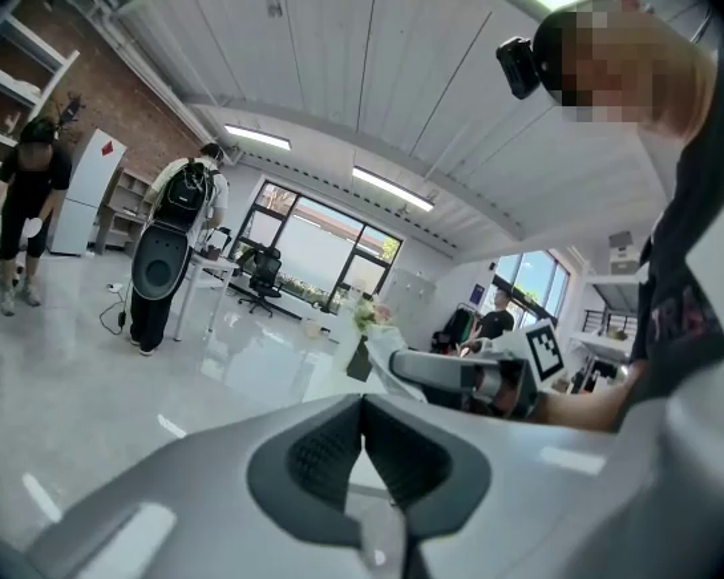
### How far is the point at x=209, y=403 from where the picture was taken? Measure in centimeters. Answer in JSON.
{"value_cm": 98.4}

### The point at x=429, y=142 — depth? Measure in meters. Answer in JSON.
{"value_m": 1.831}

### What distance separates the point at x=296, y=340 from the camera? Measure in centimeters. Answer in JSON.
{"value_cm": 285.9}

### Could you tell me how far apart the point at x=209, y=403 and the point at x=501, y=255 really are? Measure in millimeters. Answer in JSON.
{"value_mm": 4038}

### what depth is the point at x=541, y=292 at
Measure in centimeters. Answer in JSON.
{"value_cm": 424.1}

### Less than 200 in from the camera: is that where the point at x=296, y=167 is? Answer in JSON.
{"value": true}

